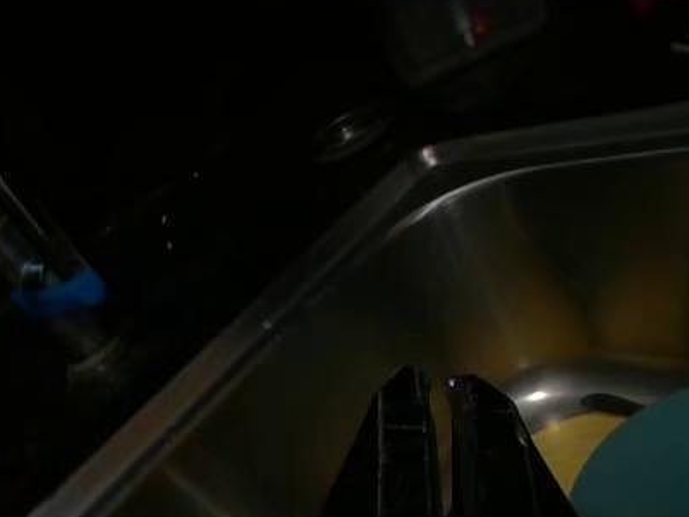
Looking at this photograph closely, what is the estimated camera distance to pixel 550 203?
44.1cm

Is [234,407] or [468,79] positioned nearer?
[234,407]

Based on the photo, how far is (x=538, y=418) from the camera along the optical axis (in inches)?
19.62

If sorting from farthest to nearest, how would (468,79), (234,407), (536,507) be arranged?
1. (468,79)
2. (234,407)
3. (536,507)

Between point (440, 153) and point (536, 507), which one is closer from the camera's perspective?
point (536, 507)

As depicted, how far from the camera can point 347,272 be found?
0.45 metres

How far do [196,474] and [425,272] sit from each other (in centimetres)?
19.5

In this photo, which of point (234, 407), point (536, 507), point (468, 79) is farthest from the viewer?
point (468, 79)

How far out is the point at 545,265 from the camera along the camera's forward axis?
1.513 feet

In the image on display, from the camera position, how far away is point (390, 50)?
0.59 metres

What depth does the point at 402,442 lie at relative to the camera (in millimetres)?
79

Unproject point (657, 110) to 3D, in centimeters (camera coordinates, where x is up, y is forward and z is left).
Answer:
(8.4, 39.4, -17.8)

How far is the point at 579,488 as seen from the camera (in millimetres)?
406

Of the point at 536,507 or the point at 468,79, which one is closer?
the point at 536,507

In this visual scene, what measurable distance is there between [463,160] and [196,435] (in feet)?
0.85

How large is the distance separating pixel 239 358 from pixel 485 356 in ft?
0.61

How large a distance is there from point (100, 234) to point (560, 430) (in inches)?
13.80

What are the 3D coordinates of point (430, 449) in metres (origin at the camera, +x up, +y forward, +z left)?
(-0.022, 0.079, -0.010)

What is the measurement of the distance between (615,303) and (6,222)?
1.209ft

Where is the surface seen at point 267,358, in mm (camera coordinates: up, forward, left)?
(-59, 410, 45)

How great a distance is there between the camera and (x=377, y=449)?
79mm

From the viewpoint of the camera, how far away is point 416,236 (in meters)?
0.46
